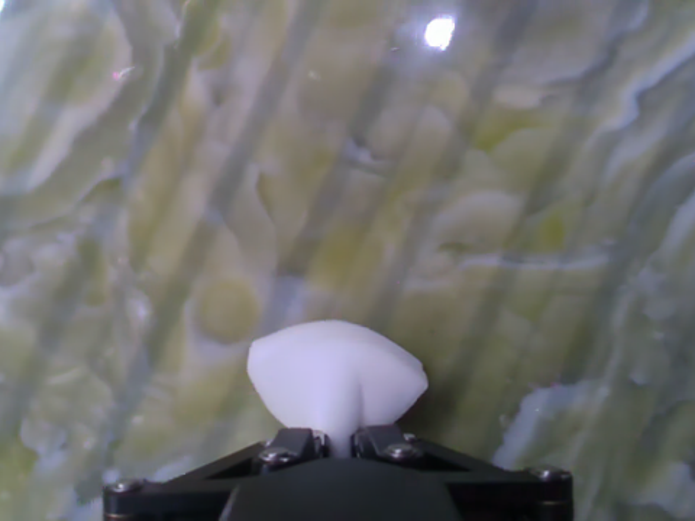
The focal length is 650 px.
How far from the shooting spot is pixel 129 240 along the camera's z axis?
0.27 m

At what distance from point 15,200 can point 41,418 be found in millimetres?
90

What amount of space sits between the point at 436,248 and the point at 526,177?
4.7cm

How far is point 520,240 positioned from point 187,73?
15.4 centimetres

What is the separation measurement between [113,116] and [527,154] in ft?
0.56

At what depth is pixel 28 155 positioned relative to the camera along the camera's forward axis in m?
0.27

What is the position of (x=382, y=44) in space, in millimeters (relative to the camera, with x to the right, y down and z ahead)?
(15, -90, 272)

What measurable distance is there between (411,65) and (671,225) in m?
0.12

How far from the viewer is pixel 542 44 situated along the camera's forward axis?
10.69 inches

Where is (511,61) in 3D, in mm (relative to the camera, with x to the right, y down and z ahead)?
(68, -83, 271)

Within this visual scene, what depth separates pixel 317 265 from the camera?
0.883 feet

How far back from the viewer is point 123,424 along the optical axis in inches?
10.54

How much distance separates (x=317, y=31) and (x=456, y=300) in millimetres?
126

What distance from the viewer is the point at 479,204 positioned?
26.9 centimetres

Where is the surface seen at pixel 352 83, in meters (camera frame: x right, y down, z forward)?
(0.002, -0.074, 0.272)

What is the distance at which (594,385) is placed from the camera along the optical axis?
26.6cm

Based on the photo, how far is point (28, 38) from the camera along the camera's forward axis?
10.72 inches

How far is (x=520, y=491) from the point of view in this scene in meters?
0.12
